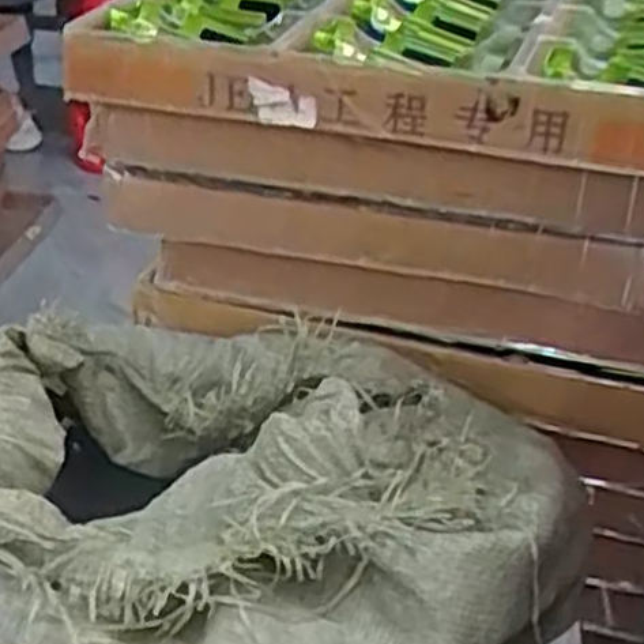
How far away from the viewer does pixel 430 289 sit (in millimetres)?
702

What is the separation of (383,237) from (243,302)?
13.0cm

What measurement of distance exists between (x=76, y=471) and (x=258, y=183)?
0.29 meters

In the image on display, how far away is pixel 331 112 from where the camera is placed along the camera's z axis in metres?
0.63

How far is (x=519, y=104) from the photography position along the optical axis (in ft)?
1.92

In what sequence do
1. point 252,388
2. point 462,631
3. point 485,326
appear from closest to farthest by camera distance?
1. point 462,631
2. point 252,388
3. point 485,326

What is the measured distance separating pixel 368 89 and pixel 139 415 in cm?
29.8

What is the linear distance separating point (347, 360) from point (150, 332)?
0.575ft

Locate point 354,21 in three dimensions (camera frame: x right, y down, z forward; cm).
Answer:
(2.1, -19.8, 67.5)

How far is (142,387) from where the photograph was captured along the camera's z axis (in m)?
0.73

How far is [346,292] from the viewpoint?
2.372 feet

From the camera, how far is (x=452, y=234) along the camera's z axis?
0.67 meters

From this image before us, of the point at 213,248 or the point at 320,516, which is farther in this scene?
the point at 213,248

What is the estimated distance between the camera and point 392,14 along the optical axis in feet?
2.43

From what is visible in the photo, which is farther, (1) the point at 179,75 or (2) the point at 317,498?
(1) the point at 179,75

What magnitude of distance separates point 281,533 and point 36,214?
168.5 centimetres

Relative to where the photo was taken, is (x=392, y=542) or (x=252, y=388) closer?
(x=392, y=542)

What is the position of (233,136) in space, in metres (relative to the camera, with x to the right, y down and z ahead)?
(-0.059, -0.124, 0.678)

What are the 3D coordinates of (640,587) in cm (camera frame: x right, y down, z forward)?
(24.7, 20.6, 79.1)

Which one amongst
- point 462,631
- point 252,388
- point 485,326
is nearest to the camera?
point 462,631

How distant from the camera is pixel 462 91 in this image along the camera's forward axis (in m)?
0.59

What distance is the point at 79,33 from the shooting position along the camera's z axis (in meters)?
0.65

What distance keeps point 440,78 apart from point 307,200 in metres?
0.14
